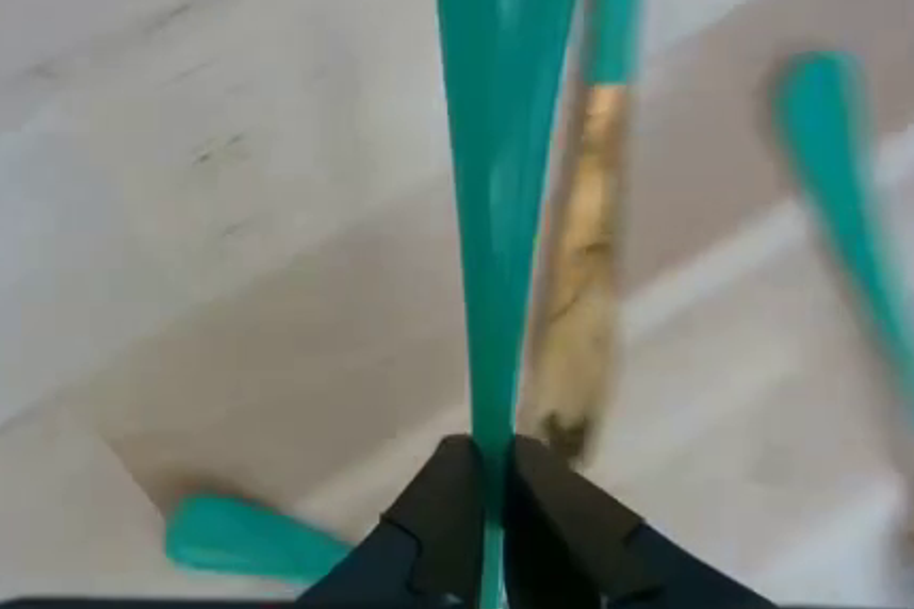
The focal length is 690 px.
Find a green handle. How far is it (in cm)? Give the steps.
Position in the image: (233, 537)
Edge pixels: (253, 572), (262, 507)
Size in the image = √((262 - 253)² + (572 - 507)²) = 66 px
Real size ≈ 1.5 cm
Distance from the camera = focal length × real size / size in the image = 690 × 1.5 / 66 = 15.7 cm
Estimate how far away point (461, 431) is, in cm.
16.1
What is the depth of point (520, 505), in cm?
8.2
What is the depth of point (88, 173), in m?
0.128
